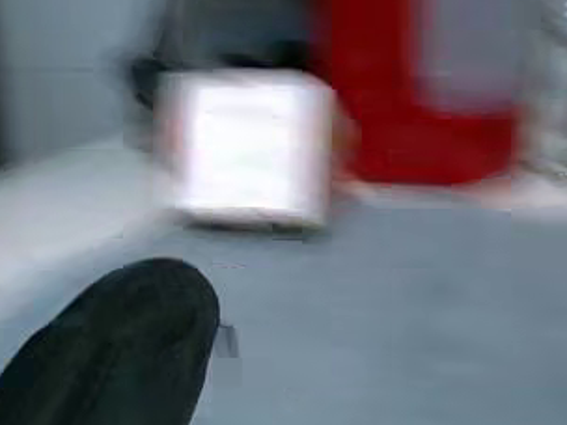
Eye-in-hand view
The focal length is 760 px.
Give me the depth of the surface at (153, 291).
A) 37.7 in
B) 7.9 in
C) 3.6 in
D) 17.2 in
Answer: C) 3.6 in
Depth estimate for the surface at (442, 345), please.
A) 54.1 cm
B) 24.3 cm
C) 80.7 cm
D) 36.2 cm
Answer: B) 24.3 cm
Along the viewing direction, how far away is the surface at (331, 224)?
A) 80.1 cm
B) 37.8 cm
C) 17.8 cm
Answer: B) 37.8 cm
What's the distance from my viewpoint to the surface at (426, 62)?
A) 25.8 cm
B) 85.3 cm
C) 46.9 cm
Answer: C) 46.9 cm
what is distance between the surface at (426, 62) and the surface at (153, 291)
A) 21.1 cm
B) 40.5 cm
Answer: B) 40.5 cm
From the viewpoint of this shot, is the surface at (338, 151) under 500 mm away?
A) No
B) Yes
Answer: B) Yes
